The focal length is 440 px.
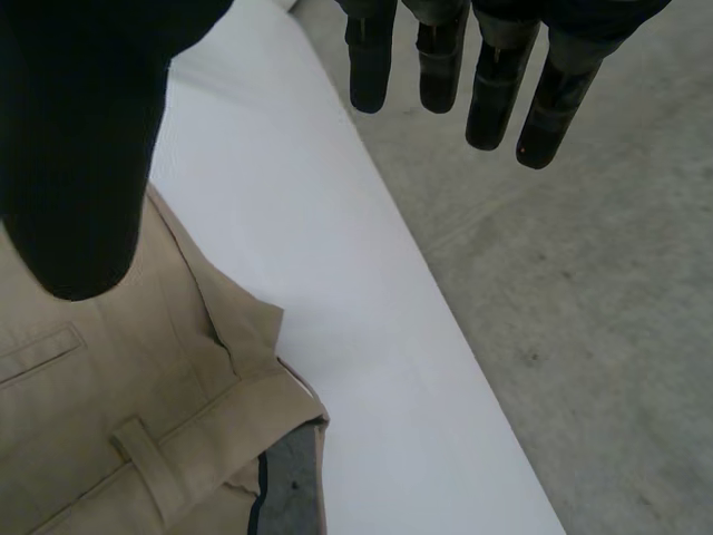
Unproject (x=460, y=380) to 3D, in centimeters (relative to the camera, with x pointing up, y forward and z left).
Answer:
(-15.6, 58.7, -14.5)

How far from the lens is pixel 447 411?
1.749 ft

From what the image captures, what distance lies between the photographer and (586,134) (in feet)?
1.855

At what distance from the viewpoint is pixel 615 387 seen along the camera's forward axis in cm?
54.2

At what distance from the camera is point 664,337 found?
51.3cm

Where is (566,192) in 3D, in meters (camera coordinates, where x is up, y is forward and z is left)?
(0.095, 0.579, -0.284)

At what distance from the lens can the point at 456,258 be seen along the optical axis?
0.670 m

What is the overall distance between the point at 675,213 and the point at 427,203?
325mm

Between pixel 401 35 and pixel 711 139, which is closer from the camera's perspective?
pixel 711 139

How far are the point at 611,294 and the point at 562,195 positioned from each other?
142 millimetres

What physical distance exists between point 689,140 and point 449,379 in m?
0.399

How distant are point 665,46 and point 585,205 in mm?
202

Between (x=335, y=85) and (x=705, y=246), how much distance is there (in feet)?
2.034

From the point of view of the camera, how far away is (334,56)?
32.18 inches

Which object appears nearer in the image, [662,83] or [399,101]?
[662,83]

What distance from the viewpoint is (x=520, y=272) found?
24.13 inches

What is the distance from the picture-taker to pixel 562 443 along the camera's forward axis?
578mm

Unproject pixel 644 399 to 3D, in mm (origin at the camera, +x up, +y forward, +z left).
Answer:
(-164, 524, -352)

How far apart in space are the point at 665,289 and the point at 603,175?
0.156m

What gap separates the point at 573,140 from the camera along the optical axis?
57.4 centimetres

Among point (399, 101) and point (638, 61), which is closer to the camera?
point (638, 61)
